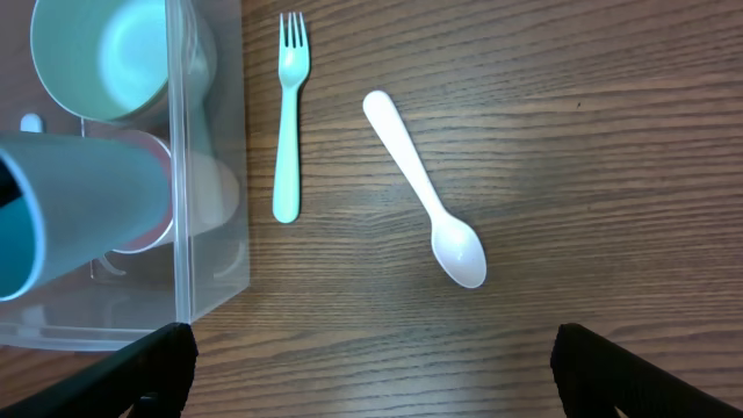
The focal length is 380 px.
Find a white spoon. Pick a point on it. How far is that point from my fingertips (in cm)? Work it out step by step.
Where the fingertips would meet: at (367, 345), depth ≈ 9.5 cm
White spoon: at (455, 242), depth ≈ 26.8 cm
Ahead = object depth - fingertip depth = 26.8 - 9.5 = 17.3 cm
Right of the fingertips ≈ 6.2 cm
Down from the fingertips ≈ -1.0 cm
Total distance = √(ahead² + right² + down²) = √(17.3² + 6.2² + (-1.0)²) = 18.4 cm
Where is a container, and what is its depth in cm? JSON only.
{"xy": [130, 292], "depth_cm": 32.9}
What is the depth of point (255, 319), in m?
0.312
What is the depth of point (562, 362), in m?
0.091
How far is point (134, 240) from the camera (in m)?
0.214
